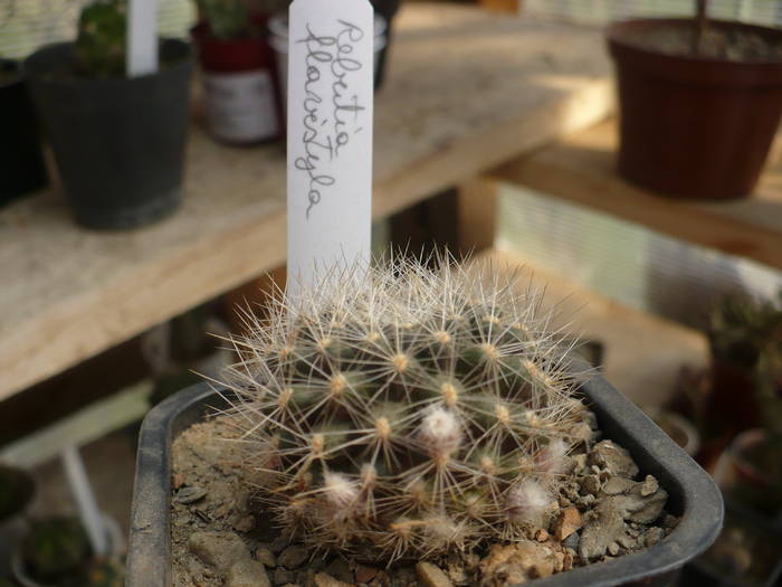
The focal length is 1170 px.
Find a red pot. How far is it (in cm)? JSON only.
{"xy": [239, 86], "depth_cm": 56.1}
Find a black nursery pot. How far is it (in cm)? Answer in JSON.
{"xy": [116, 135], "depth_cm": 47.9}
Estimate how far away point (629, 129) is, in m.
0.553
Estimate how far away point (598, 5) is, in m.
0.775
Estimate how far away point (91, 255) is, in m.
0.479
